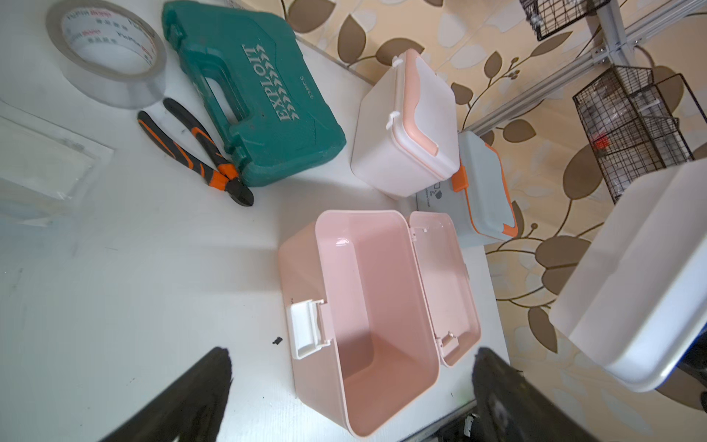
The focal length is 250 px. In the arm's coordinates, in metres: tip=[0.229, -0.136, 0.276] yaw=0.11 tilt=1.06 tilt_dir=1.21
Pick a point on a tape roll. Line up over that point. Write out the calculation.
Tape roll: pixel (111, 48)
Where the gripper would land: (209, 345)
Gap right in the image: about -0.178 m
Gap up in the image: about 0.316 m
Image right, in the arm's axes = (cos(yaw), sin(yaw)) = (cos(0.11), sin(0.11)) = (0.994, 0.110)
Image up, in the arm's axes = (-sin(yaw), cos(yaw)) = (-0.110, 0.994)
Move = gap right * image right + gap up * image up = -0.178 * (0.994, 0.110) + 0.316 * (-0.110, 0.994) = (-0.212, 0.295) m
New position = tip + move = (0.229, -0.136) + (-0.212, 0.295) = (0.017, 0.159) m
Distance to move = sqrt((-0.212)^2 + 0.295^2) = 0.363 m
Lined up to begin with (within 0.02 m)? 0.363 >= 0.02, so no
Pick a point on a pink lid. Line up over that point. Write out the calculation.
Pink lid: pixel (435, 241)
Where the gripper would land: (209, 345)
Gap right in the image: about 0.316 m
Gap up in the image: about 0.155 m
Image right, in the arm's axes = (cos(yaw), sin(yaw)) = (cos(0.11), sin(0.11)) = (0.994, 0.110)
Image up, in the arm's axes = (-sin(yaw), cos(yaw)) = (-0.110, 0.994)
Move = gap right * image right + gap up * image up = 0.316 * (0.994, 0.110) + 0.155 * (-0.110, 0.994) = (0.297, 0.189) m
New position = tip + move = (0.229, -0.136) + (0.297, 0.189) = (0.526, 0.053) m
Distance to move = sqrt(0.297^2 + 0.189^2) = 0.352 m
Lined up to begin with (within 0.02 m)? 0.352 >= 0.02, so no
